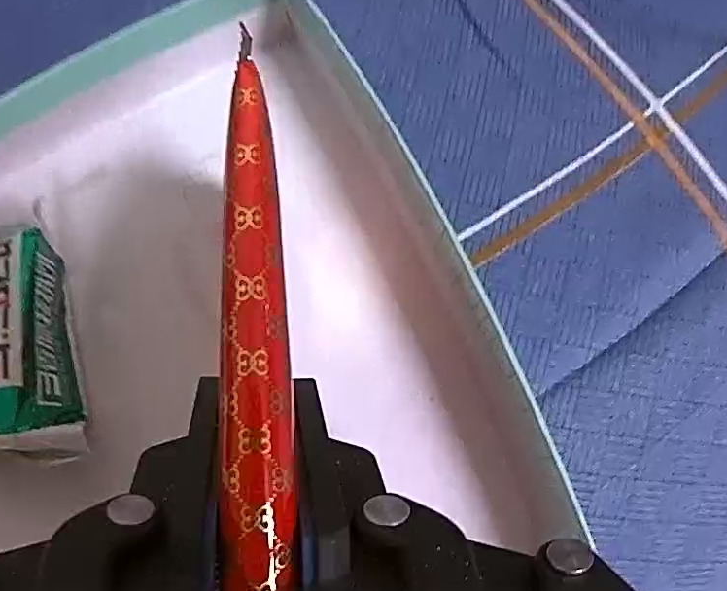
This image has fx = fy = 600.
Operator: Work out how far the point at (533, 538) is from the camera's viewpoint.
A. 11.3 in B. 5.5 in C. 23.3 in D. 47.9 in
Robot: B.
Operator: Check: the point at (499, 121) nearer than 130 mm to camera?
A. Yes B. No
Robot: B.
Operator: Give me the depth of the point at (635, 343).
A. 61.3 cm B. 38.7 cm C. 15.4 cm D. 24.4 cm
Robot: C.
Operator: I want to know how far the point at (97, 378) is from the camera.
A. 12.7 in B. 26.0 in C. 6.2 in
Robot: C.
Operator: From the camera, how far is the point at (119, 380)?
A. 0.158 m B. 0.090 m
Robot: A.
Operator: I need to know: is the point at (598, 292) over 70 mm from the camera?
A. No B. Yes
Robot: B.
